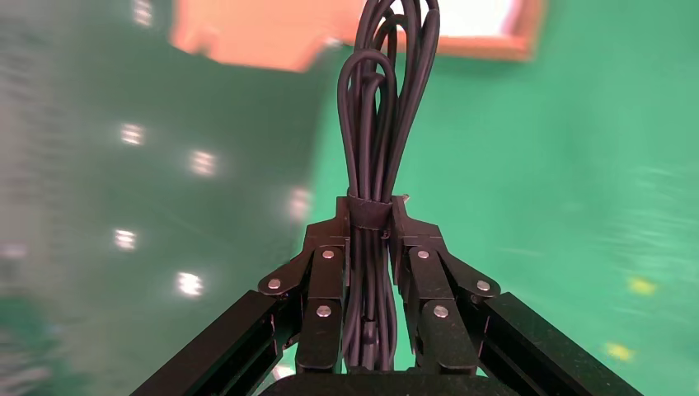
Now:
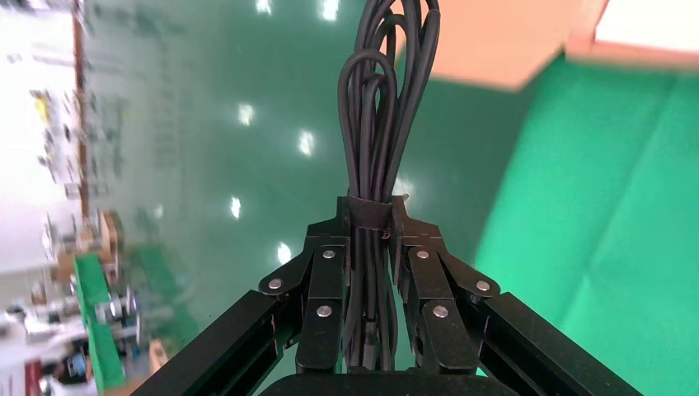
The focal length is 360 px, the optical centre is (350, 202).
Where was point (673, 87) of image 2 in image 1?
hidden
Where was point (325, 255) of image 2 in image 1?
on the gripper
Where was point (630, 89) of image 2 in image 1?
hidden
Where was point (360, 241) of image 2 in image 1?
moved
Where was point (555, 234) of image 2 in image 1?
hidden
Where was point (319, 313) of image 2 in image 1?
on the gripper
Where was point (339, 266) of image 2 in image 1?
on the gripper
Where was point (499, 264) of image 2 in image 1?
hidden
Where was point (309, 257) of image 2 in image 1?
on the gripper
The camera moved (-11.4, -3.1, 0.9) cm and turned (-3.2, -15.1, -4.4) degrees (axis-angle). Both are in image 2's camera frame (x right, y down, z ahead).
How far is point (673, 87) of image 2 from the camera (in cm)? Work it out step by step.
In image 1: hidden, so can't triangulate
Depth ≈ 30.1 cm
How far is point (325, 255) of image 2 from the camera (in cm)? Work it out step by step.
In image 1: it moves with the camera, so can't triangulate
Depth ≈ 12.2 cm
